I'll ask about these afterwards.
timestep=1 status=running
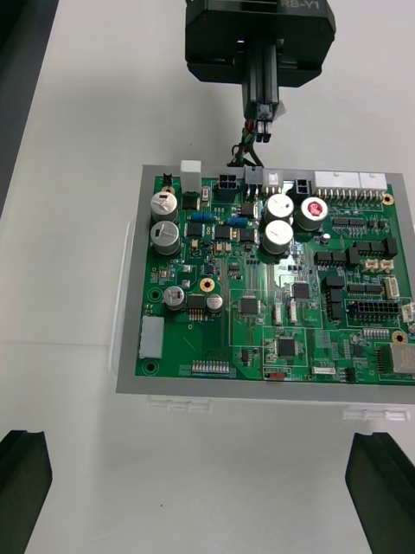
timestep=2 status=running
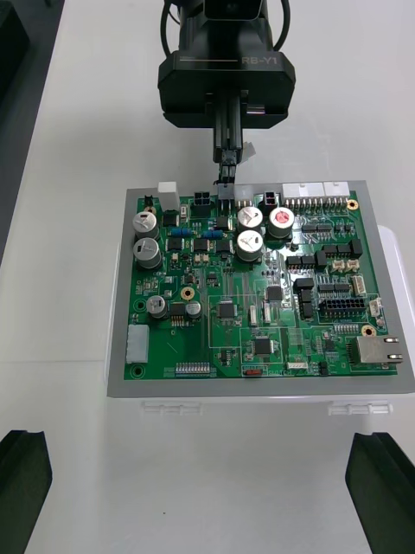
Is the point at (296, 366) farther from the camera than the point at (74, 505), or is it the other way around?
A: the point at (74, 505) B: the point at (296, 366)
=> A
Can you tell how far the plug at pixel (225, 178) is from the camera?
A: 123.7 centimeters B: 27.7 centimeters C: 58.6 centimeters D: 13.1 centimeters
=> B
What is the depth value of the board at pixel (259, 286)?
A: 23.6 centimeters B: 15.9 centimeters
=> A
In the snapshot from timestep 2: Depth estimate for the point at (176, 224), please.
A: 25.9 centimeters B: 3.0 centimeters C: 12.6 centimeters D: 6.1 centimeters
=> A
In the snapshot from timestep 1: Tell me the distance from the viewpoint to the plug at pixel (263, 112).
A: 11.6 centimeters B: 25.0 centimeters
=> B
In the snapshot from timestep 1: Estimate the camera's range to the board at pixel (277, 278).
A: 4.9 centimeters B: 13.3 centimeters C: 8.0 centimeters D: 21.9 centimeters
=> D
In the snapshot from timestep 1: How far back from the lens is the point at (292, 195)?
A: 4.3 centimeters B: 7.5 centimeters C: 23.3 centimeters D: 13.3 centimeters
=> C
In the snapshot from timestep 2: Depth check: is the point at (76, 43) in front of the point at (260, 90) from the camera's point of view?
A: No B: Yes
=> A
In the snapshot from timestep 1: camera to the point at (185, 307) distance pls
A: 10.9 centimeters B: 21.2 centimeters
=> B
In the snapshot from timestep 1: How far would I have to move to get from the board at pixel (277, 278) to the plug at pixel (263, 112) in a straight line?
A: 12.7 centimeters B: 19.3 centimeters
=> A
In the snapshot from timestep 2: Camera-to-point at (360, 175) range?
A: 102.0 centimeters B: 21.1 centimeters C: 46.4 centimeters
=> C
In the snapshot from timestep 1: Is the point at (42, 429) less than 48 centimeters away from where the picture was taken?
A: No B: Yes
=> B
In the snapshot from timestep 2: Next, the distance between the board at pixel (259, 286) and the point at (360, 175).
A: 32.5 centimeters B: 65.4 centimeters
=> A
